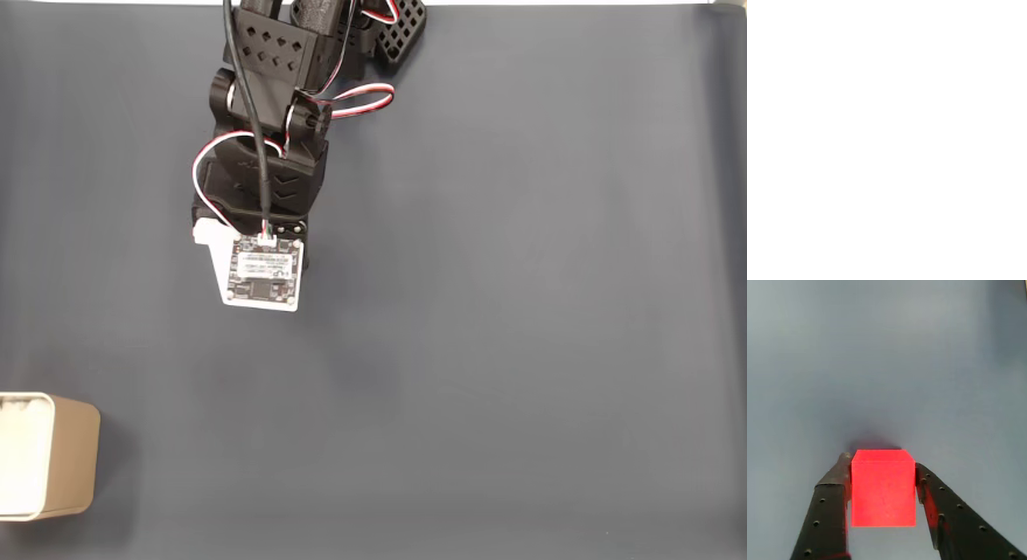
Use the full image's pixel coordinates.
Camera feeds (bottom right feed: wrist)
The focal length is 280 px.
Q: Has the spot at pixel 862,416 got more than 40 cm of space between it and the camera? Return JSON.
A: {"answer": false}
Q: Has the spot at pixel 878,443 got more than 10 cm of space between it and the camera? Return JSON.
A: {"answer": true}
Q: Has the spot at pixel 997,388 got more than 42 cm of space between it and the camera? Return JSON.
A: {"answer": false}
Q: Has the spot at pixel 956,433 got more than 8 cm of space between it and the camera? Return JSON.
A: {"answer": true}
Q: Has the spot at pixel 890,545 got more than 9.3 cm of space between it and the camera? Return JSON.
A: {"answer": true}
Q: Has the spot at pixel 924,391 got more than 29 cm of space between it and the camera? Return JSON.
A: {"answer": false}
